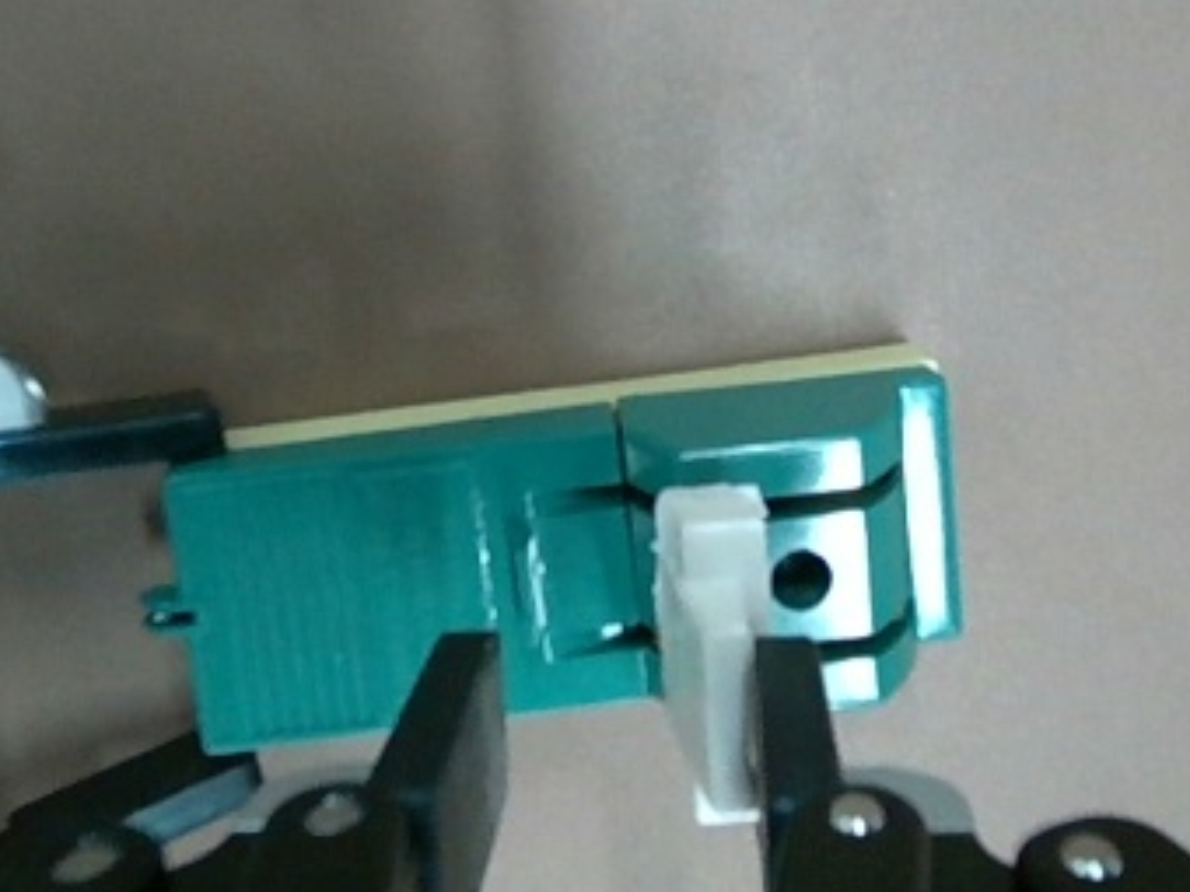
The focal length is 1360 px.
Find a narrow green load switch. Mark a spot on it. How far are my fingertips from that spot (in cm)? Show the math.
Where the fingertips would meet: pixel (613, 746), depth ≈ 16.4 cm
Narrow green load switch: pixel (337, 543), depth ≈ 20.2 cm
Forward = object depth - fingertip depth = 20.2 - 16.4 = 3.8 cm
Right of the fingertips ≈ -4.4 cm
Down from the fingertips ≈ -1.6 cm
Straight-line distance = √(forward² + right² + down²) = √(3.8² + (-4.4)² + (-1.6)²) = 6.0 cm
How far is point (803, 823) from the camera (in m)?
0.118
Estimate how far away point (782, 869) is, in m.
0.111
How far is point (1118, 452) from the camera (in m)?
0.246
